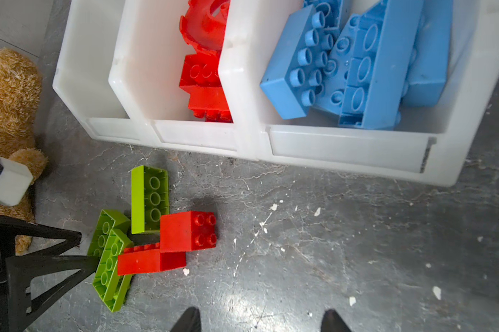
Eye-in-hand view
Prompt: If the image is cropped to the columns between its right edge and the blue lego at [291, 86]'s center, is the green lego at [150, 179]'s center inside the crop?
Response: no

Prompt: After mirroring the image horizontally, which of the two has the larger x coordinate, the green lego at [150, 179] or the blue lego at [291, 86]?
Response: the green lego

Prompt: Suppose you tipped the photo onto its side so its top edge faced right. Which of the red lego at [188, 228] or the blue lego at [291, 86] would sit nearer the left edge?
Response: the red lego

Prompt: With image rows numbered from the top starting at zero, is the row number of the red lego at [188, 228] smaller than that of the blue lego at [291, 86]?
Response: no

